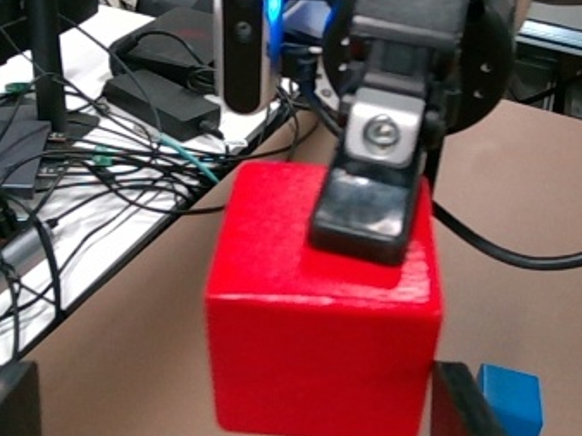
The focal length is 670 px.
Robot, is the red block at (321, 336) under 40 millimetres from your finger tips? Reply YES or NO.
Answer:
YES
